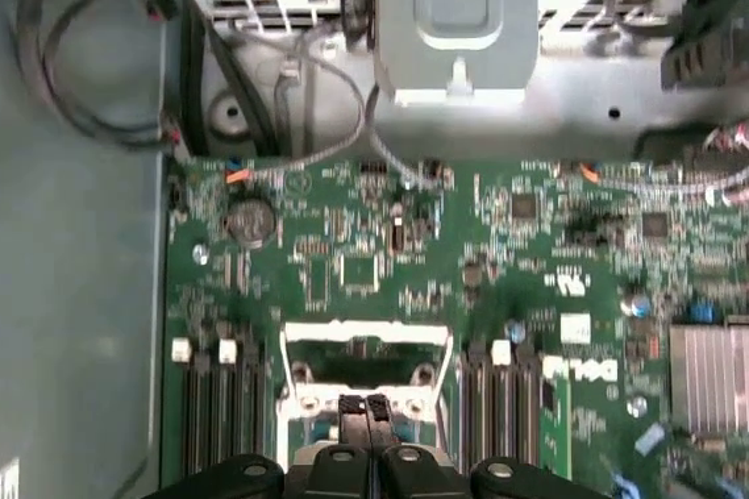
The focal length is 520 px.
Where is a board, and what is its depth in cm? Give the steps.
Pixel: (557, 265)
Edge pixels: (164, 316), (668, 334)
Size in pixels = √((668 − 164)² + (334 − 316)²) = 504 px
Physical size ≈ 22.6 cm
Depth = focal length × physical size ÷ size in pixels = 520 × 22.6 ÷ 504 = 23.3 cm
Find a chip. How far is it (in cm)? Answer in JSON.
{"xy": [525, 206], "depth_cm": 23.4}
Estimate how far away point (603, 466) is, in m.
0.226
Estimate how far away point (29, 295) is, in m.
0.143
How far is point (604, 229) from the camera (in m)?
0.230
